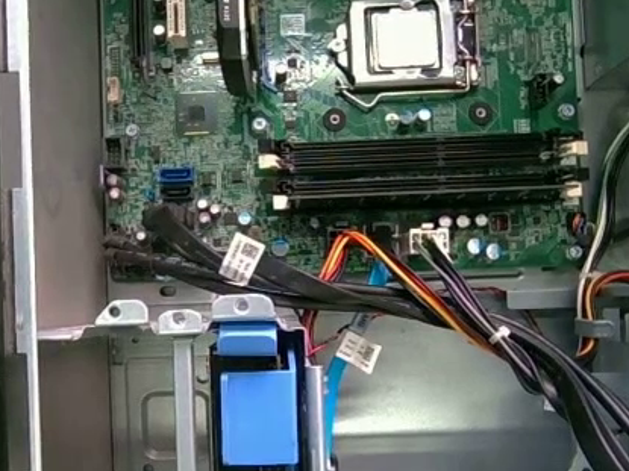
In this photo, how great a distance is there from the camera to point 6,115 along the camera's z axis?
155 millimetres

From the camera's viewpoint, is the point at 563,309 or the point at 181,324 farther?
the point at 563,309

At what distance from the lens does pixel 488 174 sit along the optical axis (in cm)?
31.2

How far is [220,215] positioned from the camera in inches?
12.07

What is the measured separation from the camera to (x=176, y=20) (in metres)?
0.308

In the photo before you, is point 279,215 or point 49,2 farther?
point 279,215

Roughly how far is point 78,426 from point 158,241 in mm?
98

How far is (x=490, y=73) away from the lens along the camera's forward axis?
326mm

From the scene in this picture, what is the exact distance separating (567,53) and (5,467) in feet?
1.050

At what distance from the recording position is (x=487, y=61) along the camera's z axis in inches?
12.85

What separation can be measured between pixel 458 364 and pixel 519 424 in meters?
0.046

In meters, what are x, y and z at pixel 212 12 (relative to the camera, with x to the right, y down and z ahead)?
(-0.053, -0.115, 0.318)

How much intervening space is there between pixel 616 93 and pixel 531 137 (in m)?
0.061

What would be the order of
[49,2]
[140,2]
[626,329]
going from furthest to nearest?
1. [140,2]
2. [626,329]
3. [49,2]

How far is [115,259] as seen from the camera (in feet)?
0.865

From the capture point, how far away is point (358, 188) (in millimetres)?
304

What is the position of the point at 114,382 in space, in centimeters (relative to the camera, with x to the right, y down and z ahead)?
(-10.7, 7.8, 30.6)
